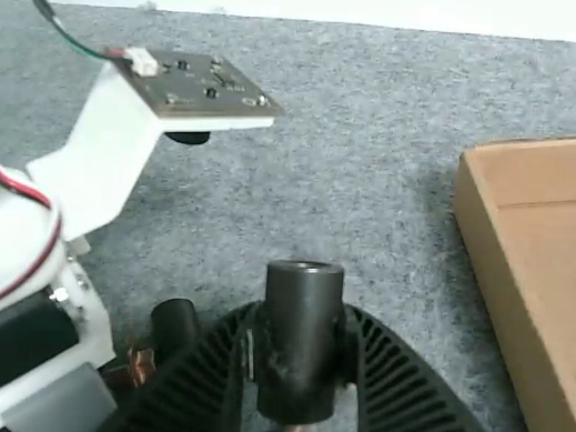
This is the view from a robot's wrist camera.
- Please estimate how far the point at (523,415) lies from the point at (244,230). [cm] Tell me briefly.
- The distance is about 14.9cm.
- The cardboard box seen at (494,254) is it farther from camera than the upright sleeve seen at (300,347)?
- Yes.
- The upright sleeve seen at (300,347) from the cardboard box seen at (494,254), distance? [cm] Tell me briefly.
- Approximately 11.6cm.
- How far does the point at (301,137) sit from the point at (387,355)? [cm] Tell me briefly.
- About 21.5cm.
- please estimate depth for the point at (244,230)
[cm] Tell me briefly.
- I'd estimate 25.6cm.
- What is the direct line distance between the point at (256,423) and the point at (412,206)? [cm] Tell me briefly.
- Around 13.5cm.
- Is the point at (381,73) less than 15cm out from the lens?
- No.
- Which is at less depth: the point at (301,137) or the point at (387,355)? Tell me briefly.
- Closer: the point at (387,355)
